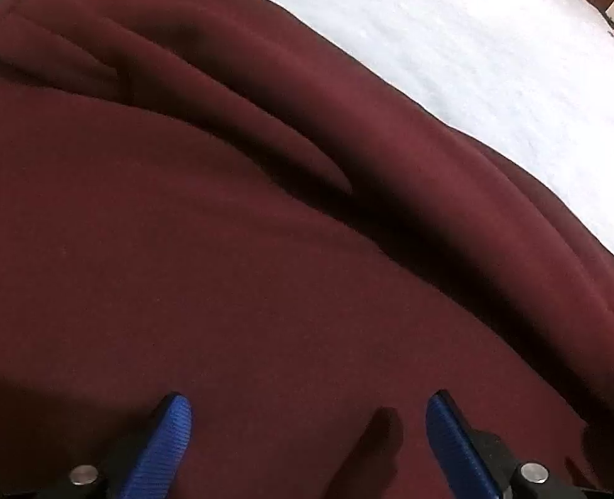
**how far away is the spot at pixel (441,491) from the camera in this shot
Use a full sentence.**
The z-distance from the camera to the spot at pixel (441,491) is 126 mm.

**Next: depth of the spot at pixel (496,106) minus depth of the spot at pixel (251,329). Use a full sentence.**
The distance from the camera to the spot at pixel (496,106) exceeds that to the spot at pixel (251,329) by 173 mm.

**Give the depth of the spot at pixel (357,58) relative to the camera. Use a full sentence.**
The spot at pixel (357,58) has a depth from the camera of 279 mm.

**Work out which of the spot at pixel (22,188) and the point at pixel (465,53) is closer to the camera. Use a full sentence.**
Of the spot at pixel (22,188) and the point at pixel (465,53), the camera is closer to the spot at pixel (22,188).

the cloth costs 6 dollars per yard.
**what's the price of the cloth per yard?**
it costs 6 dollars per yard.

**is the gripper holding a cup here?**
no, it's not holding one

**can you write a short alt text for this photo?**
a robot gripper's two fingertips reach over dark maroon fabric with folds, next to a white surface.

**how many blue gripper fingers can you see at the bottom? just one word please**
two

